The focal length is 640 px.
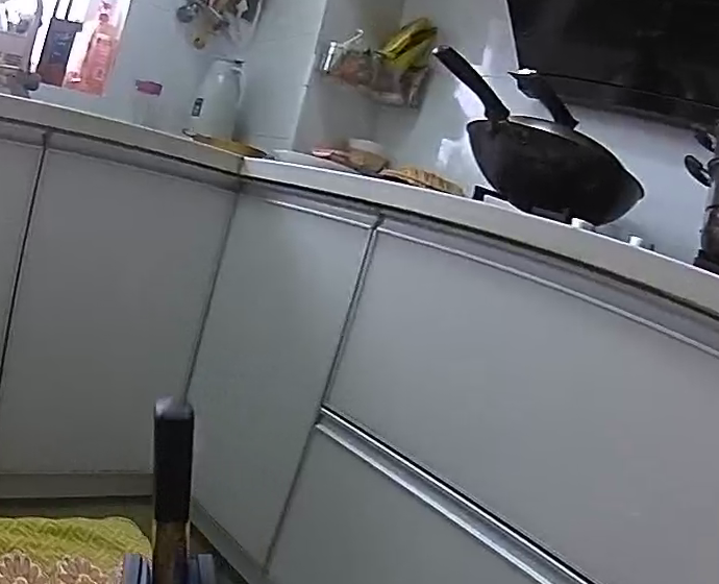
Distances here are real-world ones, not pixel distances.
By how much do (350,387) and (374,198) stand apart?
11.35 inches

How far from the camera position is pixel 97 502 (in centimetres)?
120.5

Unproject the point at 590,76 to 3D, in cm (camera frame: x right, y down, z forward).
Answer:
(51.4, -46.7, 126.8)

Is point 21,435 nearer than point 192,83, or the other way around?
point 21,435

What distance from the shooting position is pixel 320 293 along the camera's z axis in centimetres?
105.7

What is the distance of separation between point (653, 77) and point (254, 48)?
42.85 inches

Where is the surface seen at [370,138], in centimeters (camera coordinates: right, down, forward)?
(4.5, -42.2, 175.0)

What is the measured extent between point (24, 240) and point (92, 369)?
0.289 meters

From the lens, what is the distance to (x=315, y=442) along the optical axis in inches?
39.91

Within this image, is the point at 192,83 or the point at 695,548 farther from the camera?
the point at 192,83

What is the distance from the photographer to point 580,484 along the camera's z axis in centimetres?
70.5

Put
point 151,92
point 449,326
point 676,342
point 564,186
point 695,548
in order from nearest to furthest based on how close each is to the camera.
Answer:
point 695,548
point 676,342
point 449,326
point 564,186
point 151,92

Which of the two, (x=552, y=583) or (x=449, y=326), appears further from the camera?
(x=449, y=326)

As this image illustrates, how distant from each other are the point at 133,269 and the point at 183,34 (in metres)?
0.841

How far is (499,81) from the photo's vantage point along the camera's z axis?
1.535m

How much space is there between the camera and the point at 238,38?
1.737 meters

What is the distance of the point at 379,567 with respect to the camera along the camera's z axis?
0.879m

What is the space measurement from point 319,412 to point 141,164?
0.539 metres

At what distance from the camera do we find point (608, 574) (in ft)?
2.143

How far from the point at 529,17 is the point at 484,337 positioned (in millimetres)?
836

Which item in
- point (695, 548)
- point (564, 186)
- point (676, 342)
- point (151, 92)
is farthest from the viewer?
point (151, 92)

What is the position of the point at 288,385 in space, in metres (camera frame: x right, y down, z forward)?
(-0.121, 0.158, 1.078)

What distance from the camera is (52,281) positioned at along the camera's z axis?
102.9 centimetres
